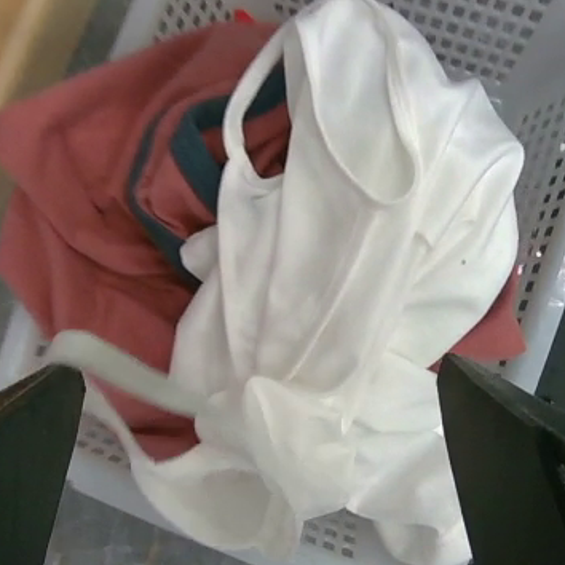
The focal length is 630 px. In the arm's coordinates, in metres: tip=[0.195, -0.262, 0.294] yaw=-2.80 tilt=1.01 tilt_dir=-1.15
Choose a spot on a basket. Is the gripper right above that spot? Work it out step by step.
Basket: pixel (549, 27)
Going straight down, the gripper lands at: (296, 369)
Offset right in the picture ≈ 0.140 m
Offset up in the picture ≈ 0.191 m
Picture right, in the arm's axes = (cos(yaw), sin(yaw)) = (cos(-2.80), sin(-2.80)) = (-0.942, -0.335)
Picture up, in the arm's axes = (-sin(yaw), cos(yaw)) = (0.335, -0.942)
Move = offset right * picture right + offset up * picture up = 0.140 * (-0.942, -0.335) + 0.191 * (0.335, -0.942) = (-0.068, -0.227) m
Target = tip + move = (0.195, -0.262) + (-0.068, -0.227) = (0.127, -0.489) m
Distance to move = sqrt((-0.068)^2 + (-0.227)^2) = 0.237 m
Lined up (within 0.02 m)? 0.237 >= 0.02, so no
